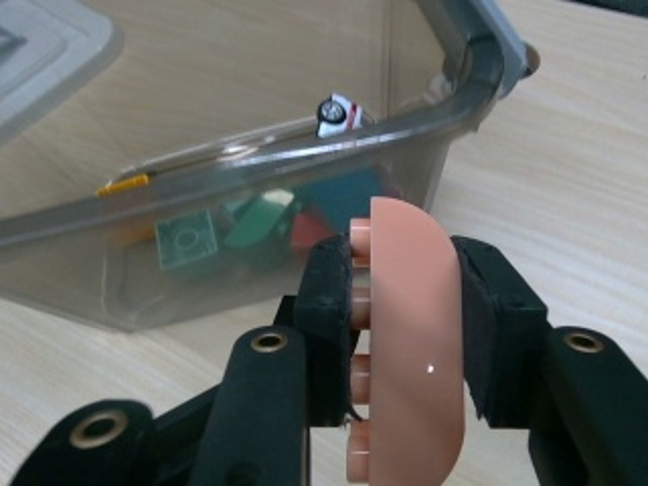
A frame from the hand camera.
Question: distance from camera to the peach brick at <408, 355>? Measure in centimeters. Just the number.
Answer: 8.5

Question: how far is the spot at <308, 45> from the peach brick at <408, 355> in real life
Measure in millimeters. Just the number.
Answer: 329

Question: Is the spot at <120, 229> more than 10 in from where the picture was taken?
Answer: no

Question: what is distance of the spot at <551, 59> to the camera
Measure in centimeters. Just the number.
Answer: 31.4

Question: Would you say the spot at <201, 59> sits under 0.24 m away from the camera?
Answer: no

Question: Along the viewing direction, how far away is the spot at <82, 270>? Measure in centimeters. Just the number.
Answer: 17.8

